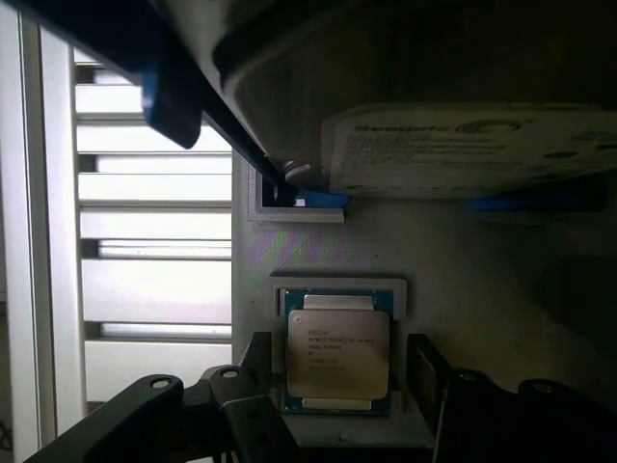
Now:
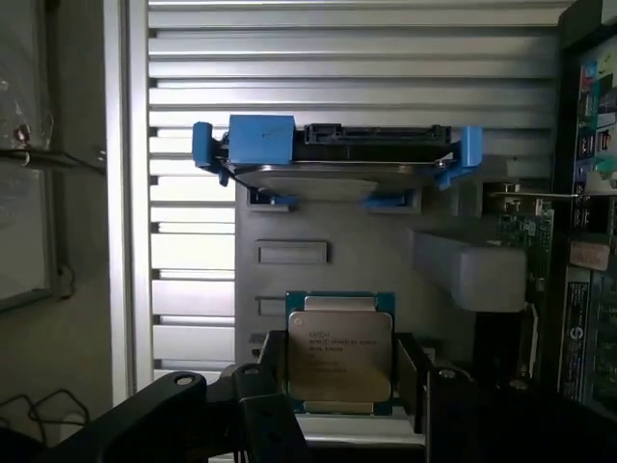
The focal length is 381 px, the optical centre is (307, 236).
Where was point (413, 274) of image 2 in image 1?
[561, 334]
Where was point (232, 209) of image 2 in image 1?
[227, 216]
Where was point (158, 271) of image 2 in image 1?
[97, 325]
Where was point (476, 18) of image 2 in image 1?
out of view
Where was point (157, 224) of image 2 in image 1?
[93, 242]
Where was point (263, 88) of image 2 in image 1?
out of view
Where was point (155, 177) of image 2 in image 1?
[88, 159]
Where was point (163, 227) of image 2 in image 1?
[104, 247]
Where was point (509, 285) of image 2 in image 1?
out of view
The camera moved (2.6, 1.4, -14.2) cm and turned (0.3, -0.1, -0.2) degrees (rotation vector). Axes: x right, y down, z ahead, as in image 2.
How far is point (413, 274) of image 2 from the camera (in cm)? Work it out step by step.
In image 1: (561, 334)
Lens distortion: small
Without the rotation = (561, 334) rotated by (-0.3, 0.1, 0.2) degrees = (562, 337)
Disparity in x = 562 - 413 = 149 px
Pixels from centre = 562 - 307 = 255 px
Depth = (focal length * move right - pixels from centre * move ahead) / disparity = (381 * 2.6 - 255 * (-14.2)) / 149 = (990.6 - (-3621)) / 149 = 4611.6 / 149 = 31.0 cm
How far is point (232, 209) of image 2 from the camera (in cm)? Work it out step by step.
In image 1: (227, 216)
Lens distortion: small
Without the rotation = (227, 216) rotated by (-0.3, 0.1, 0.2) degrees = (228, 218)
Disparity in y = 218 - 209 = 9 px, too small to triangulate
Estimated depth ≈ 31.6 cm
